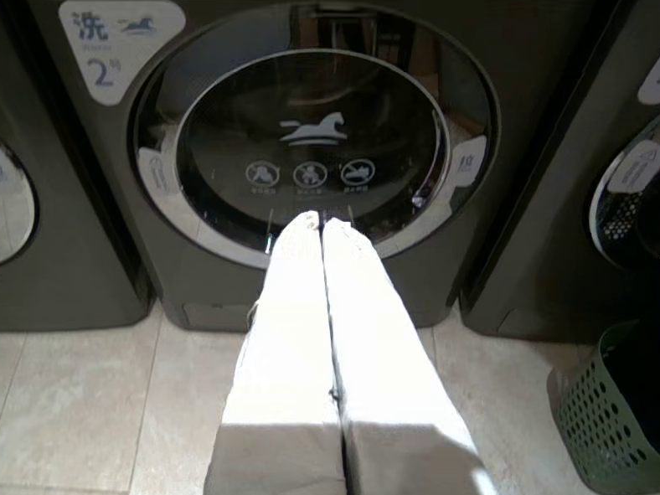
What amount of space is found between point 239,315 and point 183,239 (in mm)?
301

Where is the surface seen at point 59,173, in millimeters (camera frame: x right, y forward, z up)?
(-448, 869, 123)

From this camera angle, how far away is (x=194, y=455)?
1.148 metres

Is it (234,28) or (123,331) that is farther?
(123,331)

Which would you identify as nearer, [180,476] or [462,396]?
[180,476]

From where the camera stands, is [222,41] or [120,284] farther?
[120,284]

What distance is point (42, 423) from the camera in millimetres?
1167

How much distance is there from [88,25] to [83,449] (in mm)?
910

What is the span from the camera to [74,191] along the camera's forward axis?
3.001ft

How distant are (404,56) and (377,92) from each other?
67mm

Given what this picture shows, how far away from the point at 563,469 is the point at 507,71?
0.855 metres

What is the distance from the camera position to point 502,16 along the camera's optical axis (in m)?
0.672

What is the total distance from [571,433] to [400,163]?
702mm

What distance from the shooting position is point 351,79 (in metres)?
0.741

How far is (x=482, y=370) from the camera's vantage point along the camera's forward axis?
4.261 ft

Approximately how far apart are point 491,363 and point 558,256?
360mm

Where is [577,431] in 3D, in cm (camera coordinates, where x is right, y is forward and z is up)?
(49.1, 113.4, -37.0)

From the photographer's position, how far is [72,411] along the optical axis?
1.186 metres

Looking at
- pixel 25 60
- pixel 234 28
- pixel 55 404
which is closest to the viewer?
pixel 234 28

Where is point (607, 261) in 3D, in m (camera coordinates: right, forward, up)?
(0.503, 1.057, -0.027)

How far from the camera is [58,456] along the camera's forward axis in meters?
1.128

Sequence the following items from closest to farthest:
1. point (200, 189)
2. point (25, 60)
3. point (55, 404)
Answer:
point (25, 60) < point (200, 189) < point (55, 404)

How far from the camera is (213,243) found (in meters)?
0.986
